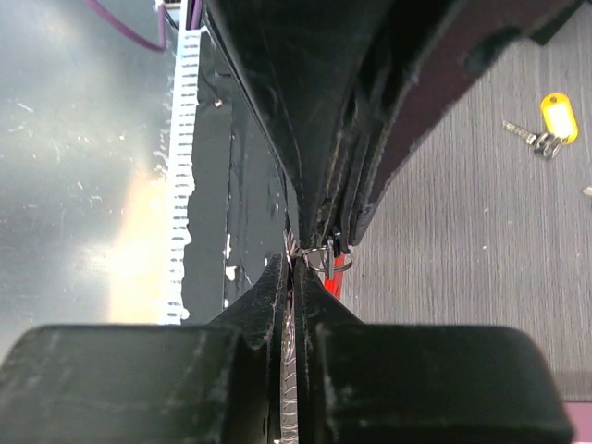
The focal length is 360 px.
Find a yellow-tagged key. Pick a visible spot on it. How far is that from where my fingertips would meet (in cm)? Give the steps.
Where the fingertips would meet: pixel (290, 265), depth ~ 14.9 cm
Yellow-tagged key: pixel (558, 113), depth ~ 32.6 cm
Forward = object depth - fingertip depth = 32.6 - 14.9 = 17.7 cm
Right of the fingertips ~ 24.0 cm
Down from the fingertips ~ -11.7 cm
Total distance = sqrt(forward**2 + right**2 + down**2) = sqrt(17.7**2 + 24.0**2 + (-11.7)**2) = 32.0 cm
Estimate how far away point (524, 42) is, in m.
0.34
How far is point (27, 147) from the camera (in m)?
0.41
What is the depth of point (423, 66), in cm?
5.0
